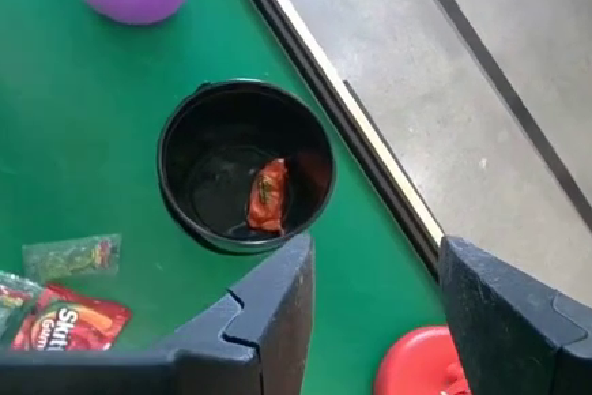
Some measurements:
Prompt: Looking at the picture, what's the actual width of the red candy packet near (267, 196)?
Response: ~3.4cm

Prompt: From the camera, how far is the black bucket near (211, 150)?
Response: ~46.7cm

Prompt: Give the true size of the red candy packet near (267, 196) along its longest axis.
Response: ~7.0cm

